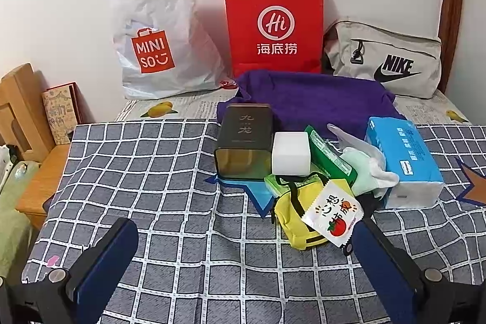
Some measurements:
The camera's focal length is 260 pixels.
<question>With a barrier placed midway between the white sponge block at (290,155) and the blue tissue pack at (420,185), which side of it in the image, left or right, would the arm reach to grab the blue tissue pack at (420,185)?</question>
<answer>Right</answer>
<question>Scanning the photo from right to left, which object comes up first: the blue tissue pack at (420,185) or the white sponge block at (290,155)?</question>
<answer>The blue tissue pack</answer>
